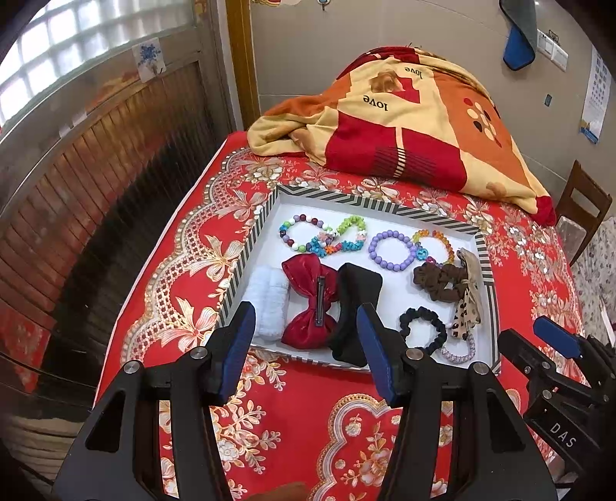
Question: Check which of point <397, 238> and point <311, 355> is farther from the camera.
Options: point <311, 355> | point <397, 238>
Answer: point <397, 238>

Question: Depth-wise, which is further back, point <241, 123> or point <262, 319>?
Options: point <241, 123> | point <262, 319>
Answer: point <241, 123>

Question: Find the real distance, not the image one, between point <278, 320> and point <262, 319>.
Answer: 17 mm

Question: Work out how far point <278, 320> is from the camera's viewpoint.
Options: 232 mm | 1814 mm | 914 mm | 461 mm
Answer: 232 mm

